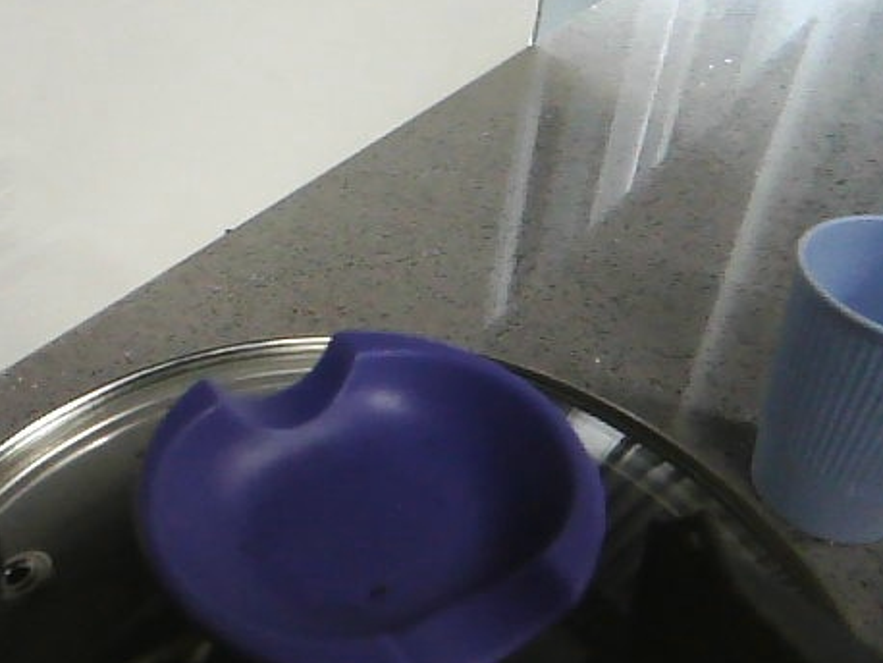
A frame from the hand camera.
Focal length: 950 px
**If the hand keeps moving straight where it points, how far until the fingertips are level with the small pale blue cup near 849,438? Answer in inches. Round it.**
Roughly 8 in.

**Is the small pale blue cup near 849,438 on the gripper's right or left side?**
Right, I think.

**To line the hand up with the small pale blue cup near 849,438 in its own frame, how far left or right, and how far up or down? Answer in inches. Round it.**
Go 7 in right and 4 in down.

